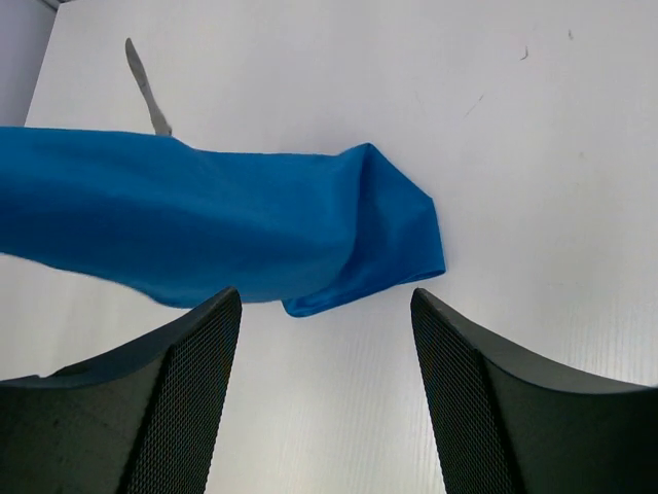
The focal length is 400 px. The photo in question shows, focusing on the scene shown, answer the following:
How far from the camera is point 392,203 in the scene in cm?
41.5

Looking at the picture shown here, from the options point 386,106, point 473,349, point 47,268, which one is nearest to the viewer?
point 473,349

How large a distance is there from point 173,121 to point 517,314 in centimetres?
49.6

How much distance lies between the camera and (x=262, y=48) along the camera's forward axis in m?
0.527

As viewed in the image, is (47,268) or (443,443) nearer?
(443,443)

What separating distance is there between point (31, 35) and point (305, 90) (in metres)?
0.606

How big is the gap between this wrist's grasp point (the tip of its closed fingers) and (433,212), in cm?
27.1

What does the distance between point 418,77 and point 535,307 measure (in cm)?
26.4

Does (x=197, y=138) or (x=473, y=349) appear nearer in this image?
(x=473, y=349)

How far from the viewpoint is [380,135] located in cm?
43.8

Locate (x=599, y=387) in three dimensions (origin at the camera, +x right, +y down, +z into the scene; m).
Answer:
(0.042, 0.022, 0.062)

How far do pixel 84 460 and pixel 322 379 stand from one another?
1.198 feet

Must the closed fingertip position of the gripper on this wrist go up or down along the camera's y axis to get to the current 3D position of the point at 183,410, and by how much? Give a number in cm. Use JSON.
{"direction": "down", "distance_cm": 2.0}

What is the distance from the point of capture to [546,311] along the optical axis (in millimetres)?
346

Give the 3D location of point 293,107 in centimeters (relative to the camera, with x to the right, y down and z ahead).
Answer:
(-4.5, -16.9, 48.9)

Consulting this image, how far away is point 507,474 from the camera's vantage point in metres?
0.073

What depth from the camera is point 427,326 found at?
0.422 ft

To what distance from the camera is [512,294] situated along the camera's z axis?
35.9 centimetres

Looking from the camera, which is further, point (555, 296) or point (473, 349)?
point (555, 296)

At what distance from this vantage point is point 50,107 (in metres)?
0.682

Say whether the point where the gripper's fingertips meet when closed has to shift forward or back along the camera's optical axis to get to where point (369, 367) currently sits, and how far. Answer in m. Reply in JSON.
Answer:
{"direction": "forward", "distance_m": 0.246}

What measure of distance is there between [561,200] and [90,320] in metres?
0.586

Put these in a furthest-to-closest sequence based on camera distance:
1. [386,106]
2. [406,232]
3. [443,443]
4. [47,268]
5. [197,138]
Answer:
1. [47,268]
2. [197,138]
3. [386,106]
4. [406,232]
5. [443,443]

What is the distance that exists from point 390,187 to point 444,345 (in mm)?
324

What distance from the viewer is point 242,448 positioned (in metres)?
0.428

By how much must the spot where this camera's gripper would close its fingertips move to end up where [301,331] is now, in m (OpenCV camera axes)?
(-0.028, 0.073, 0.279)

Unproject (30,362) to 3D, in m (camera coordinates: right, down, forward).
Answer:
(-0.435, 0.168, 0.577)
